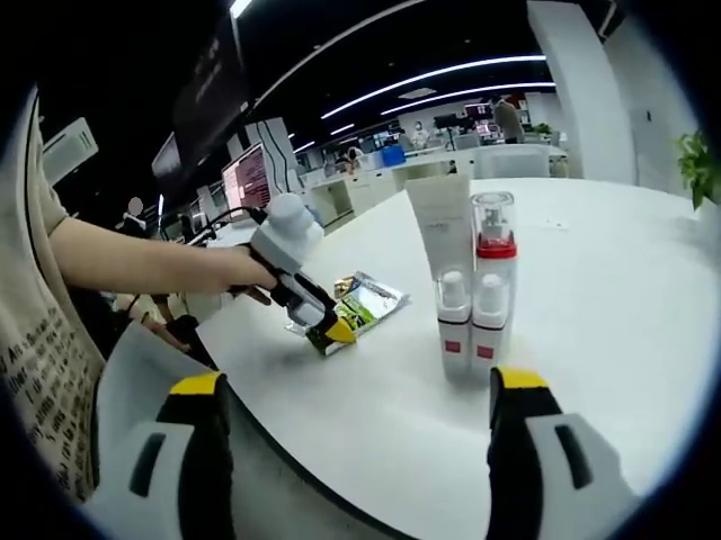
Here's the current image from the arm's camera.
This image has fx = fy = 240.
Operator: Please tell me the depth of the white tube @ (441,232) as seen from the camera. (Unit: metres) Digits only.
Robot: 0.204
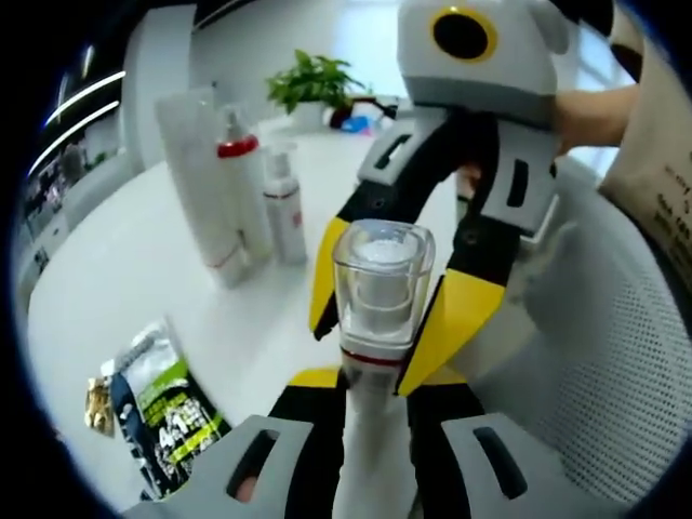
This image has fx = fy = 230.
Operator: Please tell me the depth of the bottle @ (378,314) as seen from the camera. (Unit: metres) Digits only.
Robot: 0.068
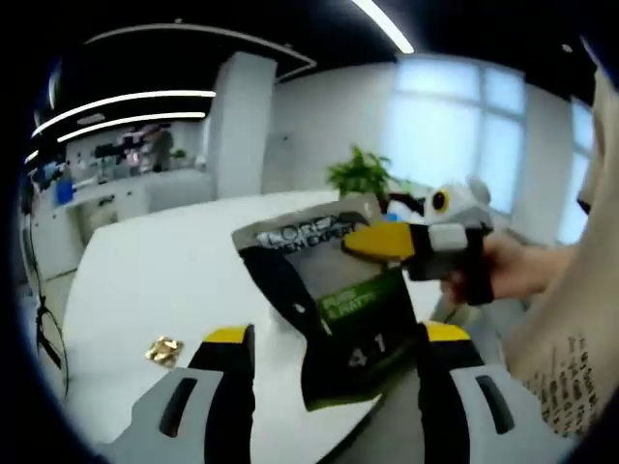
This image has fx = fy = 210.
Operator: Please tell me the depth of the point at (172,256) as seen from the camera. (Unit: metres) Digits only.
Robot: 0.485
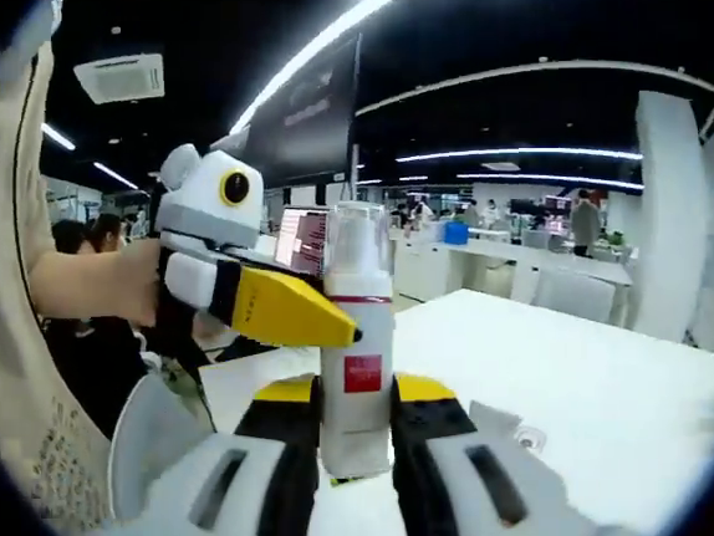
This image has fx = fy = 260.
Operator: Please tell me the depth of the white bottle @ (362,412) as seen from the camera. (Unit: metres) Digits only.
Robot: 0.094
